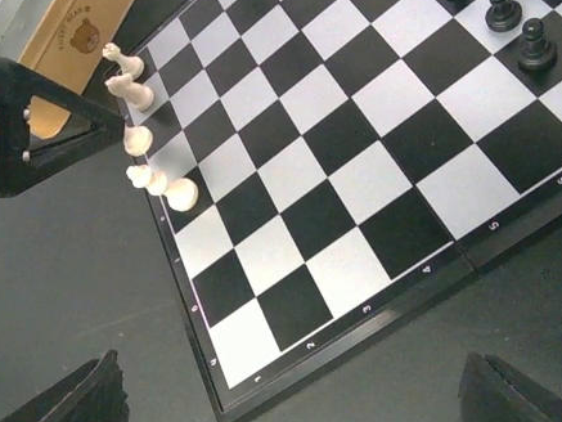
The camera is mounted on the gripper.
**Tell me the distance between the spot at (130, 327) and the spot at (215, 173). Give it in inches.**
4.4 inches

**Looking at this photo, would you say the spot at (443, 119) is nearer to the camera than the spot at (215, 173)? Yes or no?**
yes

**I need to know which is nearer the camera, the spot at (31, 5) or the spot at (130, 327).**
the spot at (130, 327)

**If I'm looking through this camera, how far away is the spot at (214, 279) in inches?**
10.7 inches

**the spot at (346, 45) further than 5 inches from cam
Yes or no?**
yes

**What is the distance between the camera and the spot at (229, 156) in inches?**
11.5 inches

